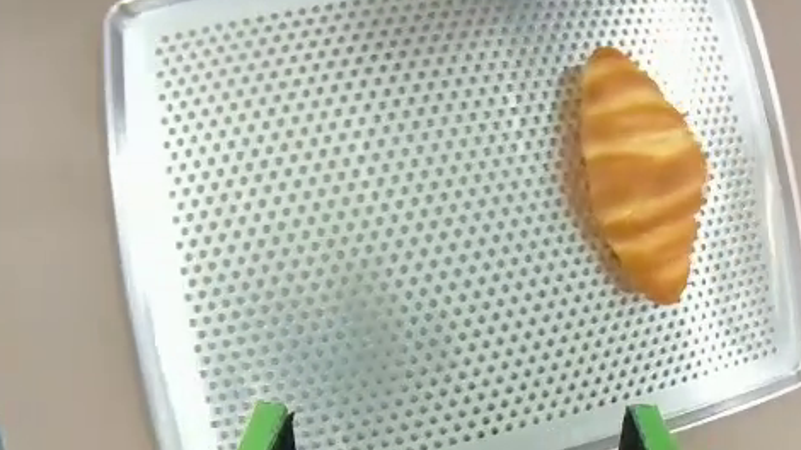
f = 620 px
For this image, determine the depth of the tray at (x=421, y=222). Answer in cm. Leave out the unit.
33.1
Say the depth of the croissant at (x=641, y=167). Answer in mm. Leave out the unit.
305
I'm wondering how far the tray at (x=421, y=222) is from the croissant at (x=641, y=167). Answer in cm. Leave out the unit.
12.0
